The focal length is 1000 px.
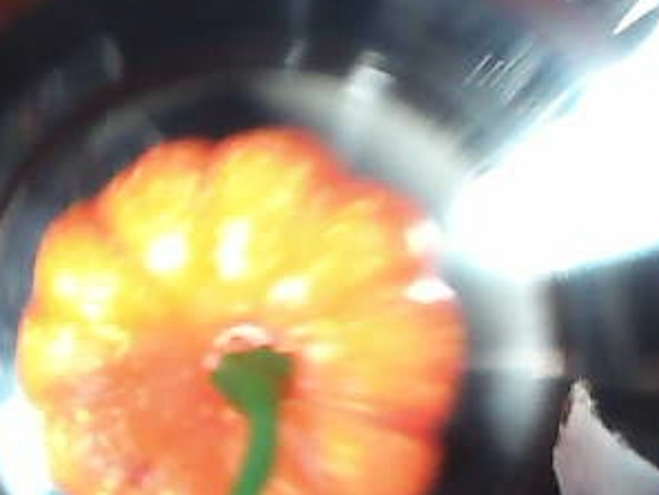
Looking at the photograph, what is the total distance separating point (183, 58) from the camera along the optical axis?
0.757 ft

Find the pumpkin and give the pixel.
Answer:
(240, 349)

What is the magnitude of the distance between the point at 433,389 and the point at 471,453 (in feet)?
0.19

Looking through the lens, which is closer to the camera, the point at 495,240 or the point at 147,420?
the point at 147,420

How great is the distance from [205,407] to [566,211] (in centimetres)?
10.1

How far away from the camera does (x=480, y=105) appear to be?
0.23 m

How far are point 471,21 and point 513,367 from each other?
0.08m

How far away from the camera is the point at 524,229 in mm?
231

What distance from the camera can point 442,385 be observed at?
0.555ft

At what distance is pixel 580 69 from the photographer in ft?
0.70

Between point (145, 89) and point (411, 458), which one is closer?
point (411, 458)

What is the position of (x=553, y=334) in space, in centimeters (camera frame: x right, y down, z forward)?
(4.9, 1.9, 22.7)

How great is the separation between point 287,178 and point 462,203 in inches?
2.97

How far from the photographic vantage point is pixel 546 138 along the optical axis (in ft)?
0.73

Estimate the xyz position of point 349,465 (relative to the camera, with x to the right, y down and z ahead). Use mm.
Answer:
(3, 35, 163)

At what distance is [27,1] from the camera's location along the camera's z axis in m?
0.21

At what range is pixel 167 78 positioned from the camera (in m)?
0.23
